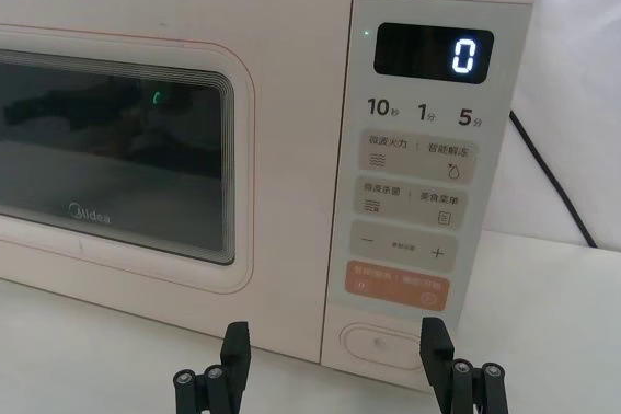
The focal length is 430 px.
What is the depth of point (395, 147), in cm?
22.6
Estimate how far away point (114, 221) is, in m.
0.31
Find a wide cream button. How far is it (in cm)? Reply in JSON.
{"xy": [387, 340], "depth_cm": 27.1}
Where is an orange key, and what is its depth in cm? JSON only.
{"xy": [398, 286], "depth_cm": 25.5}
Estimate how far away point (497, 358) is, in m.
0.33
